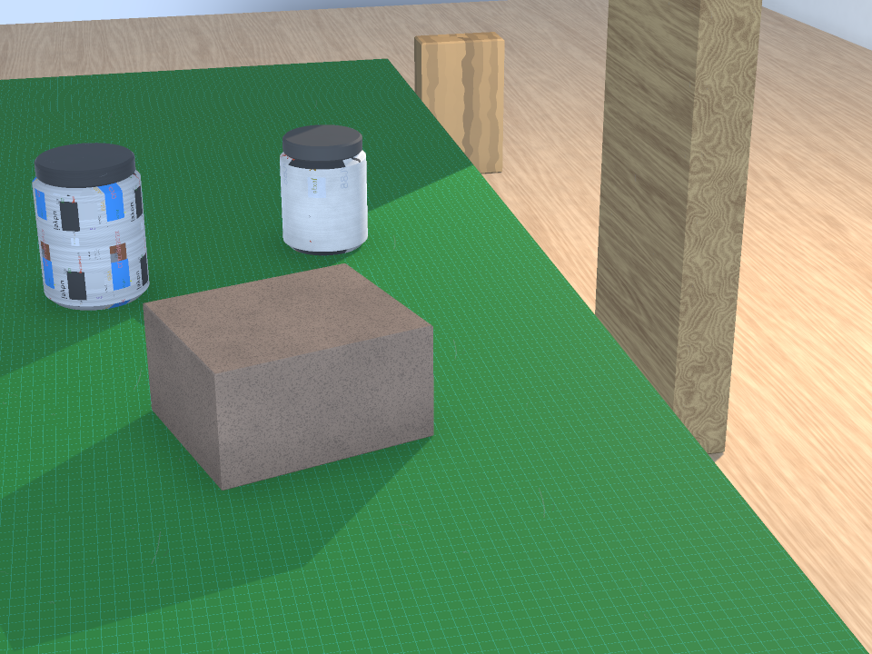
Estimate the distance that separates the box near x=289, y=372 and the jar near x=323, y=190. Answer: 0.41 m
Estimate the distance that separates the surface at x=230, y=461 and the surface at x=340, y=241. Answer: 0.43 m
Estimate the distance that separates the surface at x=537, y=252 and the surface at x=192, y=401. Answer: 0.48 m
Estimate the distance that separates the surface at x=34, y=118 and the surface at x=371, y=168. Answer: 0.46 m
